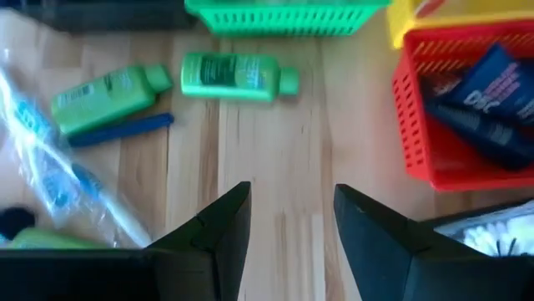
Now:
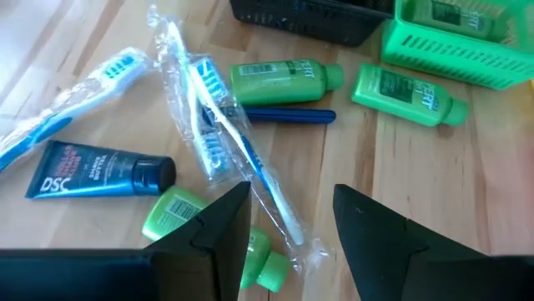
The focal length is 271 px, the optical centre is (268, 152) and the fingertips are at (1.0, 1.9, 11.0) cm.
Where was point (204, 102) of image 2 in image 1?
[35, 143]
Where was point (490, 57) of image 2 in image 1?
[307, 14]
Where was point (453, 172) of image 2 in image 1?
[299, 142]
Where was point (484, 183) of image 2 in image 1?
[331, 146]
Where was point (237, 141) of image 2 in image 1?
[70, 173]
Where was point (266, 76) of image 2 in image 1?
[85, 100]
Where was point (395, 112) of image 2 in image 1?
[227, 97]
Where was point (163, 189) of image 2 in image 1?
[12, 235]
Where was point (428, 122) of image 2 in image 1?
[263, 98]
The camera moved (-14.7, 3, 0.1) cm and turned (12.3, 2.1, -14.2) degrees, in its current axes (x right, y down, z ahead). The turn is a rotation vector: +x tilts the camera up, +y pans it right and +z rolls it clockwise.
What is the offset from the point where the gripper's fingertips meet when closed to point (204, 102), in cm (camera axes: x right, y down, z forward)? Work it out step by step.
Match in image 1: (35, 143)
Lens distortion: small
With the camera's turn undone = (35, 143) rotated by (-12.3, -2.1, 14.2) degrees = (21, 142)
Shift in x = 21 - 204 = -183 px
Pixels from centre = 21 - 268 = -247 px
Depth = (focal length · move right - pixels from centre · move ahead) / shift = (271 · (-14.7) - (-247) · 0.1) / (-183) = (-3983.7 - (-24.7)) / (-183) = -3959 / (-183) = 21.6 cm
Right of the camera = (x - centre x) · depth / focal length = (204 - 268) · 21.6 / 271 = -5.1 cm
Down from the camera = (y - centre y) · depth / focal length = (102 - 152) · 21.6 / 271 = -4.0 cm
Offset = (right, down, depth) - fingertips = (-5.1, -4.0, 21.6) - (1.0, 1.9, 11.0) = (-6.1, -5.9, 10.6) cm
Between the fingers? no
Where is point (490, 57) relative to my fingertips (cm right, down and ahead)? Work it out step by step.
Match in image 1: (307, 14)
Lens distortion: small
With the camera's turn undone = (307, 14) rotated by (-12.3, -2.1, 14.2) degrees = (318, 92)
Shift in x = 318 - 490 = -172 px
Pixels from centre = 318 - 268 = 50 px
Depth = (focal length · move right - pixels from centre · move ahead) / shift = (271 · (-14.7) - 50 · 0.1) / (-172) = (-3983.7 - 5) / (-172) = -3988.7 / (-172) = 23.2 cm
Right of the camera ≈ 19.2 cm
Down from the camera ≈ -8.2 cm
Offset = (right, down, depth) - fingertips = (19.2, -8.2, 23.2) - (1.0, 1.9, 11.0) = (18.2, -10.1, 12.2) cm
Between the fingers? no
